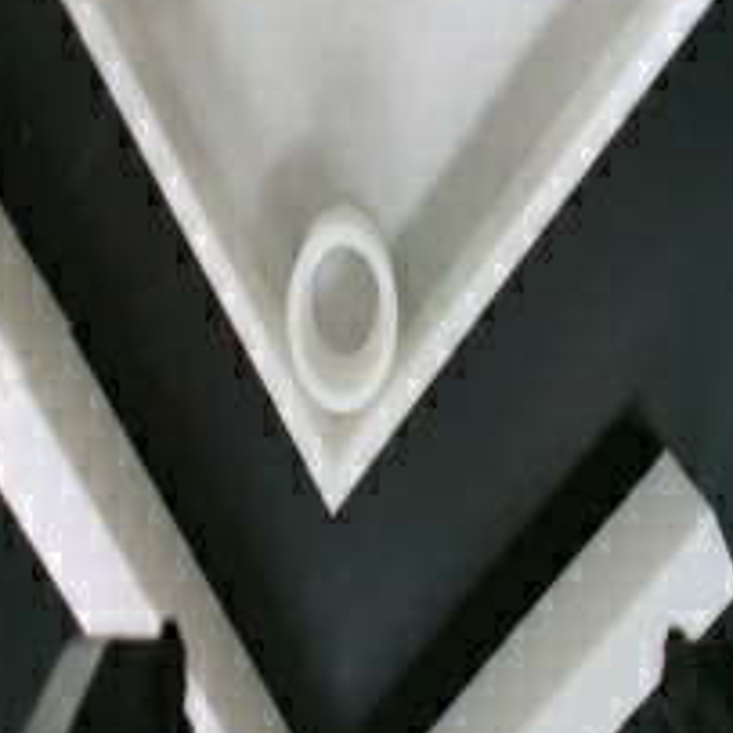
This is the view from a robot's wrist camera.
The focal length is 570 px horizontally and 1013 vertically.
Question: How much distance lies between the tabletop at column 518, row 391 and pixel column 297, row 19, point to point?
Answer: 102 mm.

Question: How much distance lies between pixel column 344, row 640 and pixel column 52, row 503, point to point?
Answer: 102 mm.

Question: How much distance lies between pixel column 232, row 380 and pixel column 691, row 12, point to point?
Answer: 151 mm.

Question: How much distance lies between pixel column 612, row 164 and pixel column 131, row 536, point to point?
Answer: 170 mm.

Question: How far does the camera sit from pixel column 612, row 164?
Answer: 187 mm.

Question: How far away from the viewer does the tabletop at column 518, row 391 sit?
Answer: 200 mm.

